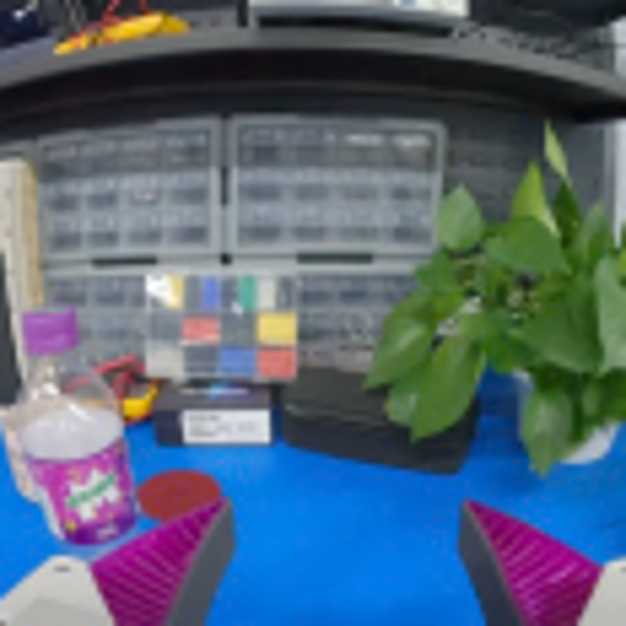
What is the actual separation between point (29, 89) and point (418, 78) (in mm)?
510

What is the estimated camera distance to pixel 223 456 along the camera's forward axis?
51.3 cm

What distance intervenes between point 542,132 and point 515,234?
46.2cm

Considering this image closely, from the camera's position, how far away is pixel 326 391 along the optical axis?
52.2 centimetres

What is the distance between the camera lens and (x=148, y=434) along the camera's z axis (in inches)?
21.71

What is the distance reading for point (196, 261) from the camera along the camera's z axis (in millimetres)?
604

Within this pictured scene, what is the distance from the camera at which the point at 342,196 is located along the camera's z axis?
58.7 cm

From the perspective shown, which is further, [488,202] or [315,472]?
[488,202]

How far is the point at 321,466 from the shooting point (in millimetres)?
492

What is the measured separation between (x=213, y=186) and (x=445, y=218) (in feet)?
0.96

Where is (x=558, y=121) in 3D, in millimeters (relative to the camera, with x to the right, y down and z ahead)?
(430, -345, 708)

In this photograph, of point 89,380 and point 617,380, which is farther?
point 617,380

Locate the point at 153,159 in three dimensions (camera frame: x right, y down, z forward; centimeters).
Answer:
(-20.8, -19.9, 56.5)

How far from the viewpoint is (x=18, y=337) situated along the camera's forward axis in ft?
1.74

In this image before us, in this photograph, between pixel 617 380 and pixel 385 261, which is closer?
pixel 617 380

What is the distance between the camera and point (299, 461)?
50.3 cm

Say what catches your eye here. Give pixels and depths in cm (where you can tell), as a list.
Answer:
- bare blue tabletop [331, 531]: 39.0 cm
- leafy potted plant [590, 315]
- small clear bottle [72, 439]
- colour chart [223, 326]: 57.1 cm
- dark shelf [250, 72]

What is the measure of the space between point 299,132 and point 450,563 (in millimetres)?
505
